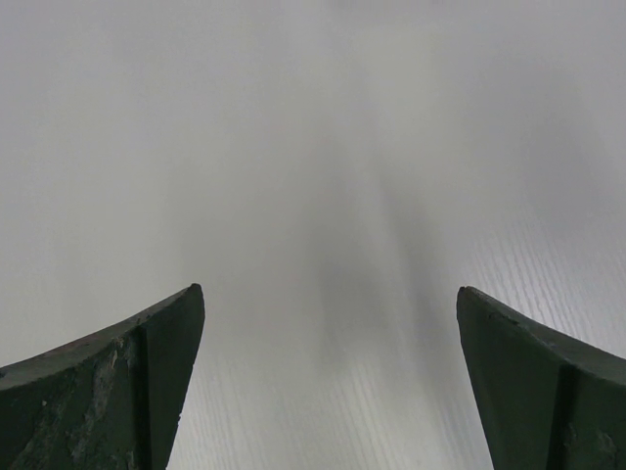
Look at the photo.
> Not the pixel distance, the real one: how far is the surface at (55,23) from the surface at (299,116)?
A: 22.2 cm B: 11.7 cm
A
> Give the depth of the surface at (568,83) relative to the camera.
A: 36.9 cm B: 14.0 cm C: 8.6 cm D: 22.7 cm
D
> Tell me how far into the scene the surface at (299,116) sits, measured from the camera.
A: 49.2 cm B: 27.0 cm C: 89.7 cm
B
